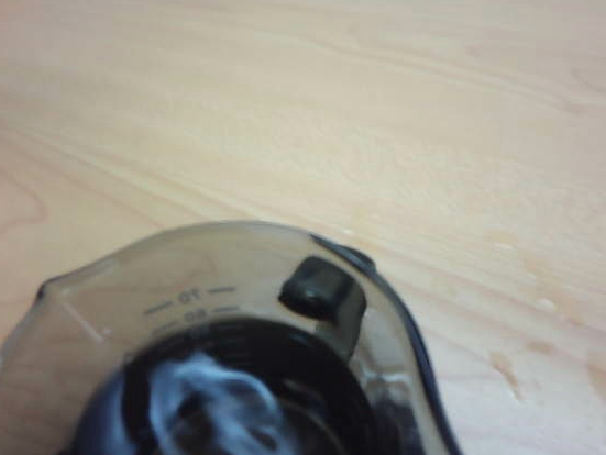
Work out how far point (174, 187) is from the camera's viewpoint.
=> I'd say 19.0cm.
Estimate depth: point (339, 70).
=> It's 25.1cm away.
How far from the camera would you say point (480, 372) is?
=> 13.2cm.
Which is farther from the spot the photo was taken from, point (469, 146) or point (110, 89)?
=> Probably point (110, 89).
